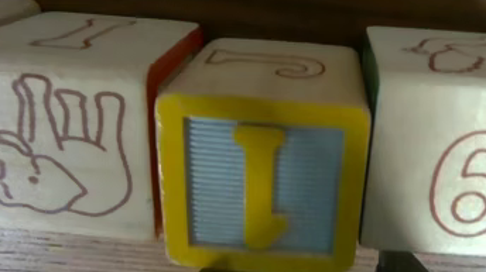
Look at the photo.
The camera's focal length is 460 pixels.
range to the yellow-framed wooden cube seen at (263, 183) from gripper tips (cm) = 3.6
